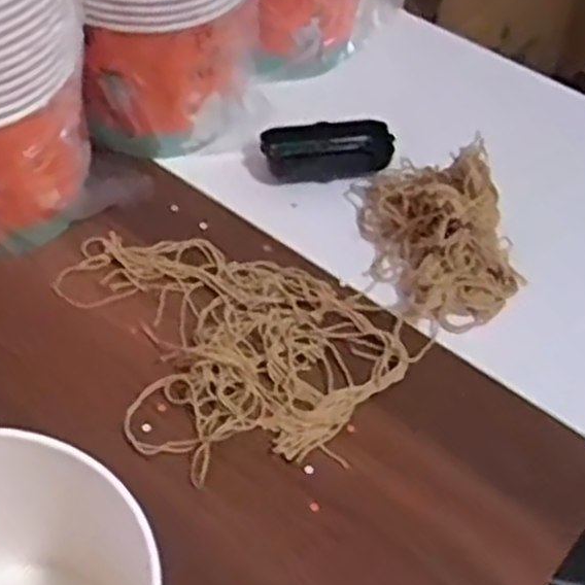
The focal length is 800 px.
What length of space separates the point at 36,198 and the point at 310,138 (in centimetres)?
24.5

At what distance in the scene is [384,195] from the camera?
67.0 cm

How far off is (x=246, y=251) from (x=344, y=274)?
81 millimetres

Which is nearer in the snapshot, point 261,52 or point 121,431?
point 121,431

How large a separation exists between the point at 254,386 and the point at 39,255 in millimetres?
208

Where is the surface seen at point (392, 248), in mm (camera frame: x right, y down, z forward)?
(80, -34, 654)

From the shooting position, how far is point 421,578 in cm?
48.1

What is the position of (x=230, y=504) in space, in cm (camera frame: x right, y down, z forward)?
(-4.0, 13.5, 50.1)

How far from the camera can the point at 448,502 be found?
1.709 feet

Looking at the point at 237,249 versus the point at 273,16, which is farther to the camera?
the point at 273,16

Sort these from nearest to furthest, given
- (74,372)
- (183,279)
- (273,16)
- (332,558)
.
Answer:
(332,558) < (74,372) < (183,279) < (273,16)

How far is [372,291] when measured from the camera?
62.9 cm

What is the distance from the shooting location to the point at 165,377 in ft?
1.811

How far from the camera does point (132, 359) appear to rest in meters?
0.567

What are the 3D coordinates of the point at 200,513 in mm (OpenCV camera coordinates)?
(-58, 139, 492)

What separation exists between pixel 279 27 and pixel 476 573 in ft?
1.606

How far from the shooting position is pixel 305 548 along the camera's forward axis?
0.487 metres

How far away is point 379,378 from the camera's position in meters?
0.572

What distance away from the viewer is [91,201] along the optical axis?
661mm

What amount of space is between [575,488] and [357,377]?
0.162 meters

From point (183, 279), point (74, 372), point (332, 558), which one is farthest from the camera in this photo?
point (183, 279)

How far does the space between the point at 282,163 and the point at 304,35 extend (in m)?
0.135
